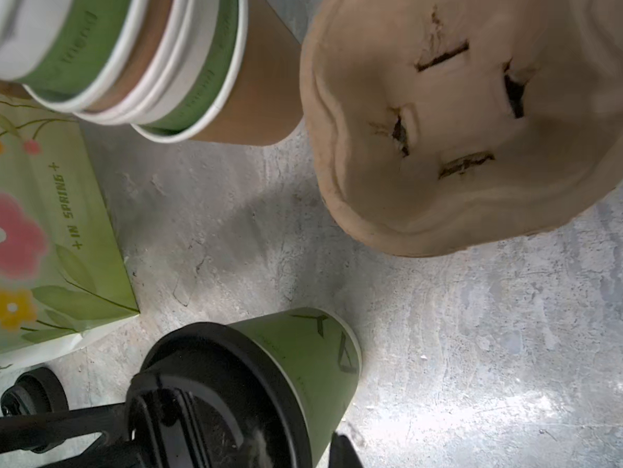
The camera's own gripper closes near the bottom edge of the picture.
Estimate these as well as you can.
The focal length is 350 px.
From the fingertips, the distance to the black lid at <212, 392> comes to 4.1 cm.
